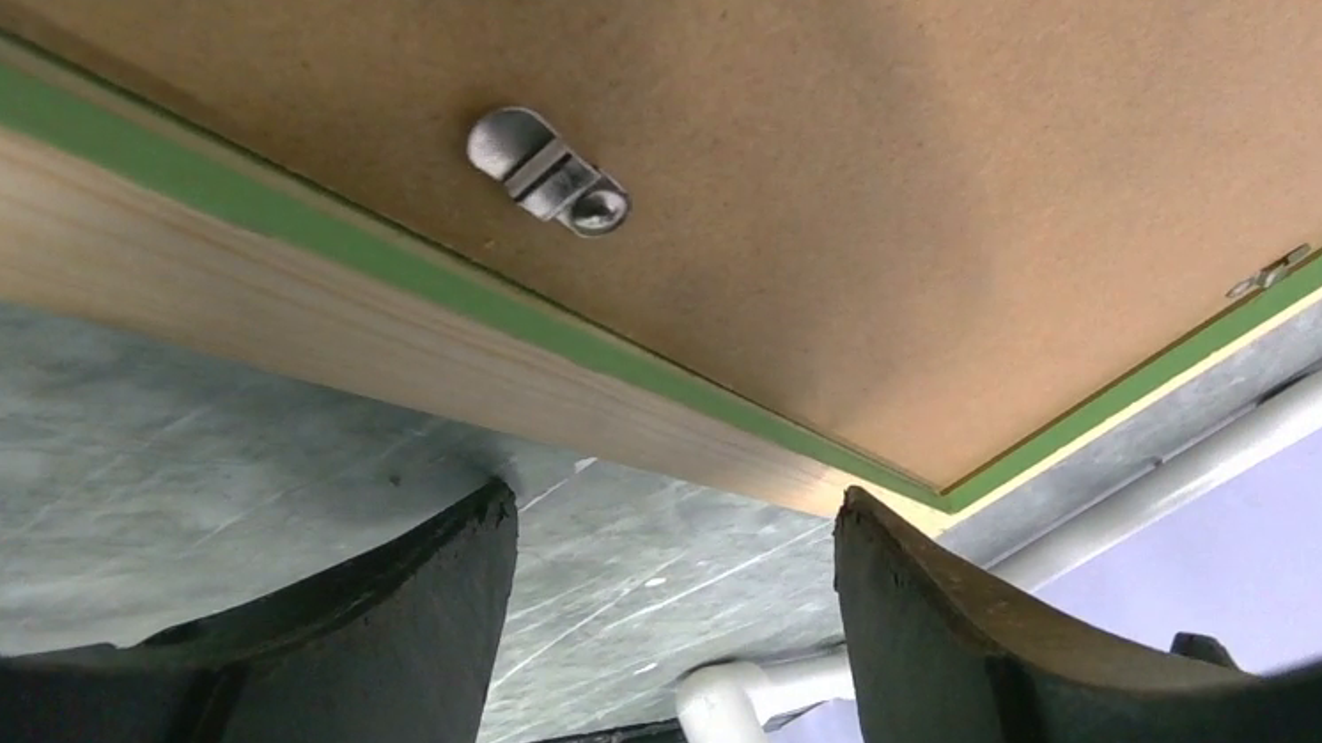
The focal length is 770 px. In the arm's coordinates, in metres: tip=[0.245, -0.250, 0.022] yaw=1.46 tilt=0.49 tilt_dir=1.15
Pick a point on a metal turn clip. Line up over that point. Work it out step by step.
Metal turn clip: at (546, 171)
Going straight down, the gripper lands at: (668, 468)
Error right in the picture ≈ -0.011 m
Error up in the picture ≈ 0.082 m
Picture right, in the arm's axes = (cos(yaw), sin(yaw)) = (cos(1.46), sin(1.46)) = (0.111, 0.994)
Picture up, in the arm's axes = (-sin(yaw), cos(yaw)) = (-0.994, 0.111)
Move = error right * picture right + error up * picture up = -0.011 * (0.111, 0.994) + 0.082 * (-0.994, 0.111) = (-0.083, -0.002) m
Target = tip + move = (0.245, -0.250) + (-0.083, -0.002) = (0.162, -0.252) m
Distance to move = sqrt((-0.083)^2 + (-0.002)^2) = 0.083 m
Already lined up (within 0.02 m)? 0.083 >= 0.02, so no
